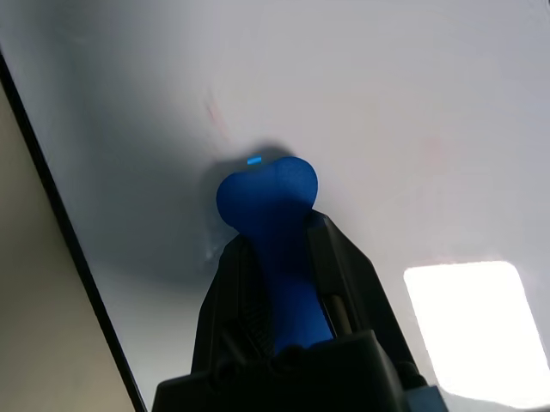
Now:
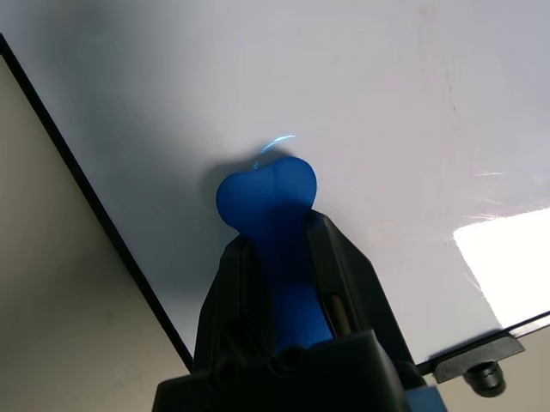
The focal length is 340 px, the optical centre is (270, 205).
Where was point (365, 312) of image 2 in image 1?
on the gripper
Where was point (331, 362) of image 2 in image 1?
on the gripper
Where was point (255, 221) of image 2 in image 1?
moved
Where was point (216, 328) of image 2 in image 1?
on the gripper
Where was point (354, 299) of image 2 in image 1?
on the gripper
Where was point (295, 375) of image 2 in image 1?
on the gripper
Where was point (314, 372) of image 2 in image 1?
on the gripper
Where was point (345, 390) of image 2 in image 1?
on the gripper
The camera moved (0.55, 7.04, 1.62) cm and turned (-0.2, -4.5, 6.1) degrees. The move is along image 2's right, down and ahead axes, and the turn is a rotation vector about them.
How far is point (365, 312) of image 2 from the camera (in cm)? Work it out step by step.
Match in image 1: it moves with the camera, so can't triangulate
Depth by eye ~ 8.5 cm
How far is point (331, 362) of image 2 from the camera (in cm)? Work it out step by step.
Match in image 1: it moves with the camera, so can't triangulate
Depth by eye ~ 6.5 cm
